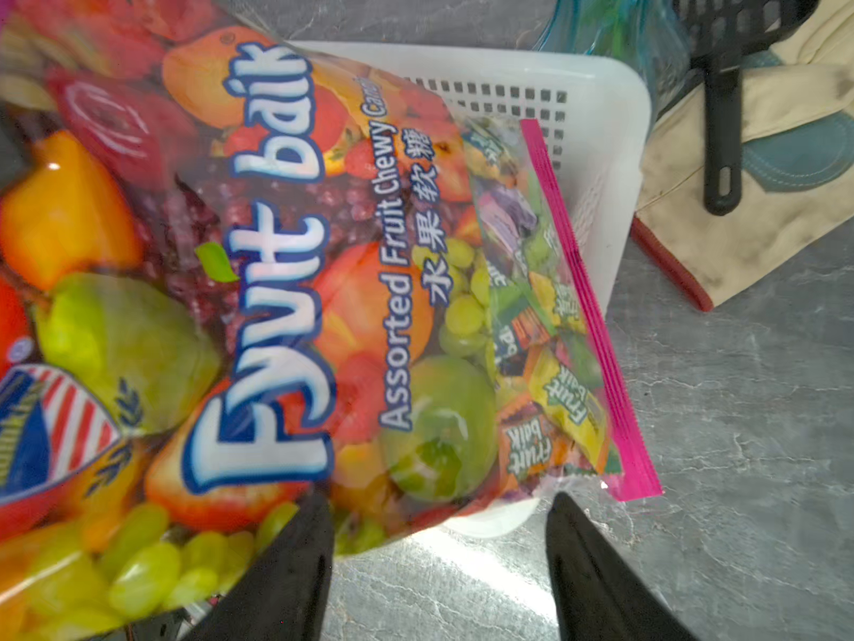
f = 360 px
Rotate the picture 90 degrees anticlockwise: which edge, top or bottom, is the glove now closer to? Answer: top
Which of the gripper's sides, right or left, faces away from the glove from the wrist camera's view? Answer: left
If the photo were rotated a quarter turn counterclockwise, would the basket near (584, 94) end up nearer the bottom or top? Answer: top
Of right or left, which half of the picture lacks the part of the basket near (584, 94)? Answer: left
